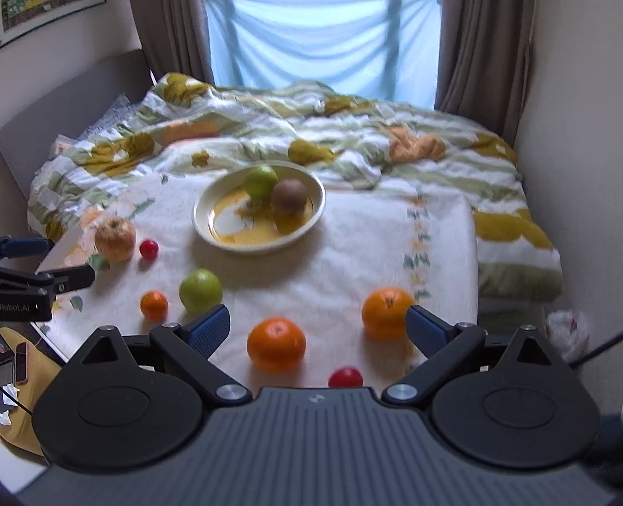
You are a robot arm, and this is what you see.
Identify whichever of pixel [518, 128] and pixel [197, 68] lies farther from the camera.
=> Pixel [197, 68]
What is the distance between pixel [309, 96] and pixel [330, 107], measured point to point in centimeters?
=> 12.5 cm
Depth of pixel [330, 107] from the viewer in centimeters?
=> 110.9 cm
How far away does pixel [309, 96] sit from the point where this was shot in centimeters?
=> 115.2 cm
